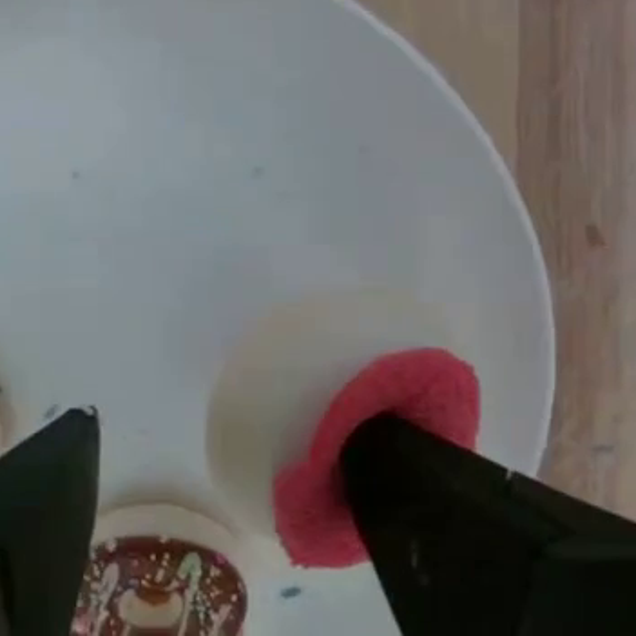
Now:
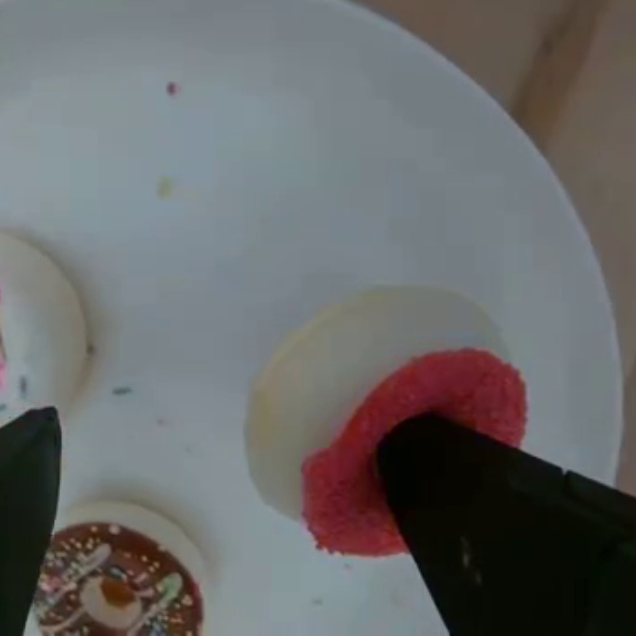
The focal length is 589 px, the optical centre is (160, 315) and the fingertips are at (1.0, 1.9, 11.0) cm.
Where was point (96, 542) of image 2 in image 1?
[102, 566]
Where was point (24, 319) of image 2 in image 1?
out of view
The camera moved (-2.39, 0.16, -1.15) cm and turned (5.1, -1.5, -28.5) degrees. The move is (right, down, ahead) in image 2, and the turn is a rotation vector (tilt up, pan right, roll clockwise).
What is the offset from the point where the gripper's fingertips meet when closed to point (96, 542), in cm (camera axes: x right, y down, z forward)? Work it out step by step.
Match in image 1: (102, 566)
Lens distortion: small
Without the rotation = (102, 566) rotated by (-5.1, 1.5, 28.5) degrees = (-15, 569)
Parallax in x = -15 - 96 = -111 px
Pixels from centre = -15 - 160 = -175 px
Depth = (focal length * move right - pixels from centre * move ahead) / parallax = (589 * (-2.39) - (-175) * (-1.15)) / (-111) = (-1407.71 - 201.25) / (-111) = -1608.96 / (-111) = 14.5 cm
Right of the camera = (x - centre x) * depth / focal length = (96 - 160) * 14.5 / 589 = -1.6 cm
Down from the camera = (y - centre y) * depth / focal length = (542 - 315) * 14.5 / 589 = 5.6 cm
From the fingertips = (right, down, depth) - fingertips = (-1.6, 5.6, 14.5) - (1.0, 1.9, 11.0) = (-2.6, 3.7, 3.5) cm
Between the fingers? no
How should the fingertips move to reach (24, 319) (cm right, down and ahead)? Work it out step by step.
Match in image 1: out of view, so can't triangulate
Depth ~ 13.1 cm
Right of the camera = (x - centre x) * depth / focal length = (24 - 160) * 13.1 / 589 = -3.0 cm
Down from the camera = (y - centre y) * depth / focal length = (319 - 315) * 13.1 / 589 = 0.1 cm
From the fingertips = (right, down, depth) - fingertips = (-3.0, 0.1, 13.1) - (1.0, 1.9, 11.0) = (-4.0, -1.8, 2.1) cm
Between the fingers? no
